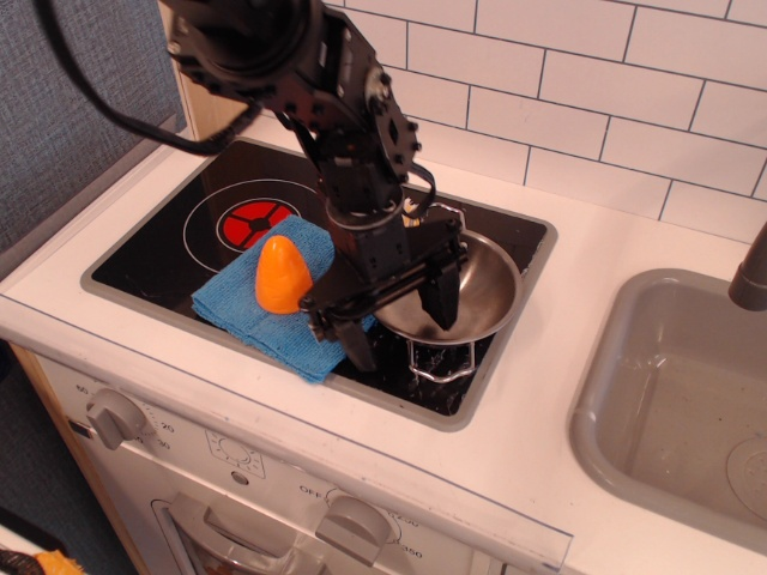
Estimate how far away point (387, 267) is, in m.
0.392
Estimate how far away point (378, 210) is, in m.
0.359
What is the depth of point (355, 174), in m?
0.346
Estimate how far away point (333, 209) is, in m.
0.370
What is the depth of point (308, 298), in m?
0.393
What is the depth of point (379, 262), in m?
0.387
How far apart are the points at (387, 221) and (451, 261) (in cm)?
6.7
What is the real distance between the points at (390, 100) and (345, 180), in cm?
4.5
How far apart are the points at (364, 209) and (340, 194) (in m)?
0.014
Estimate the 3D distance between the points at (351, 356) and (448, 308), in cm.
6.5
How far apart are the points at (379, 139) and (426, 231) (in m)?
0.096
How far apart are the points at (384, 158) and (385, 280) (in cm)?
7.3
